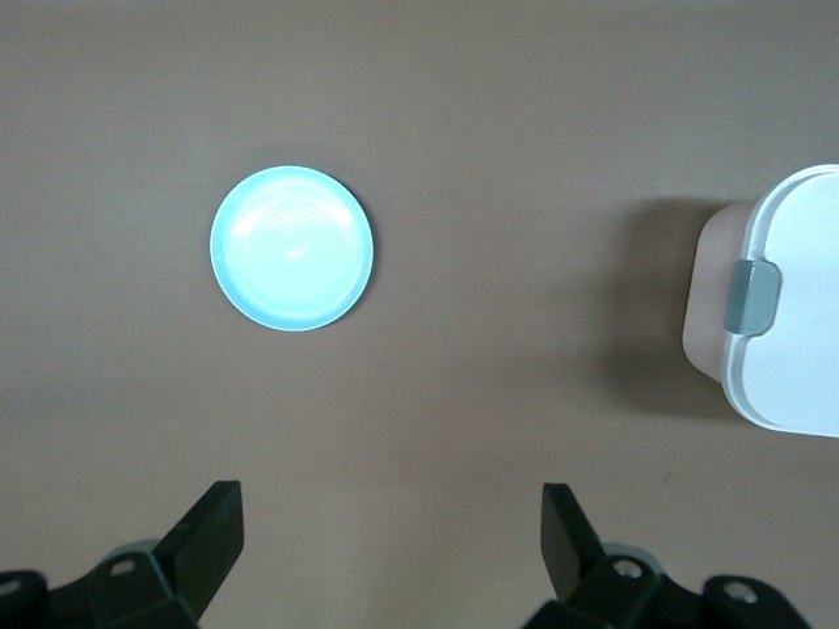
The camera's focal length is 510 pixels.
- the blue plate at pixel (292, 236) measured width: 19 centimetres.
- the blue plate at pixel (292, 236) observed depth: 58 centimetres.
